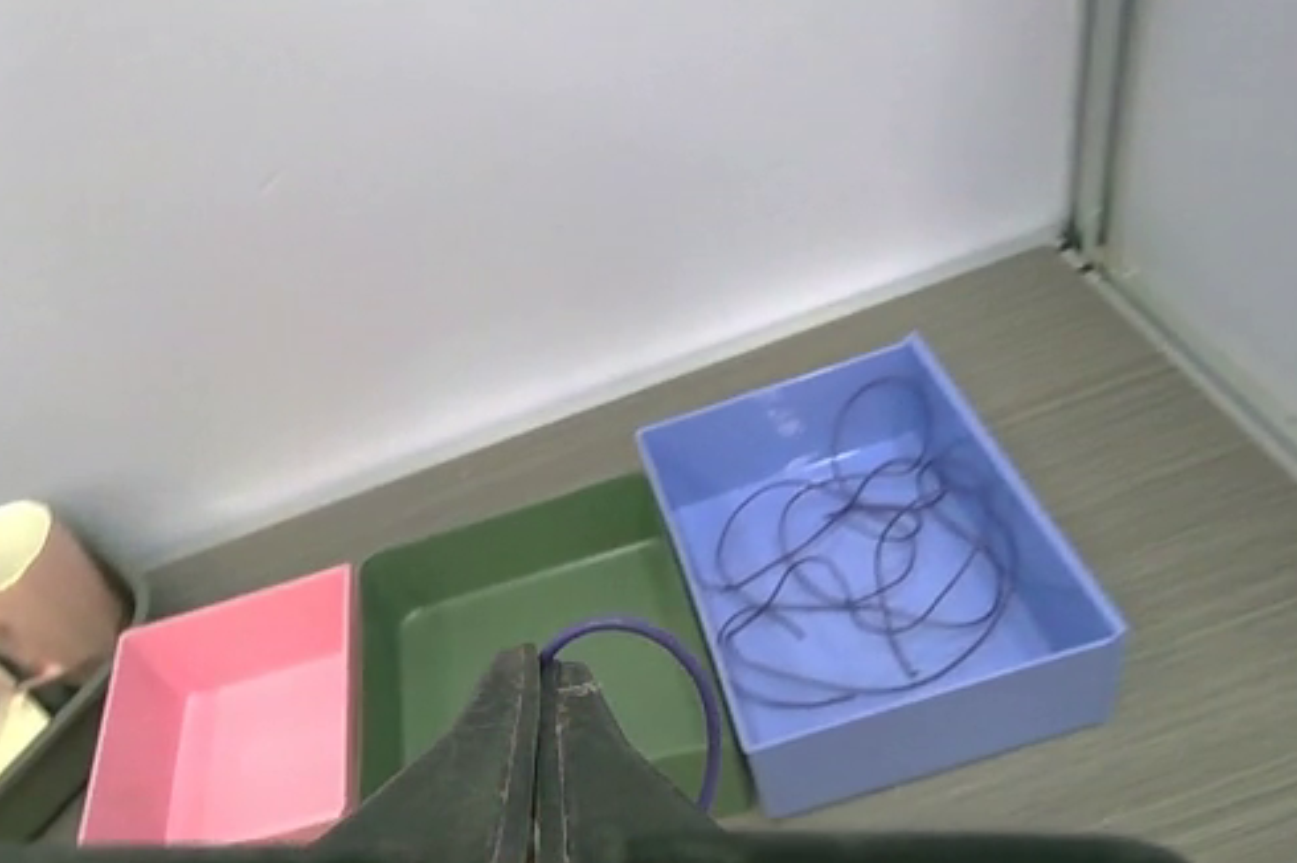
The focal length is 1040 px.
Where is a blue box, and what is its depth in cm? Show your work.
Location: (938, 631)
Edge pixels: (704, 631), (1047, 515)
Size in the image = sqrt((1047 - 704)**2 + (631 - 515)**2) = 362 px
Physical size ~ 18.7 cm
Depth = focal length * physical size / size in the image = 1040 * 18.7 / 362 = 53.7 cm
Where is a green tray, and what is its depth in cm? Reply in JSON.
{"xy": [456, 596], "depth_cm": 65.2}
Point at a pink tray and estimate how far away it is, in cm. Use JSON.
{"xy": [226, 734], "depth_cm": 63.4}
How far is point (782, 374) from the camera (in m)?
0.706
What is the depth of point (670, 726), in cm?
54.9
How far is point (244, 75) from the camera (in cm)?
58.6
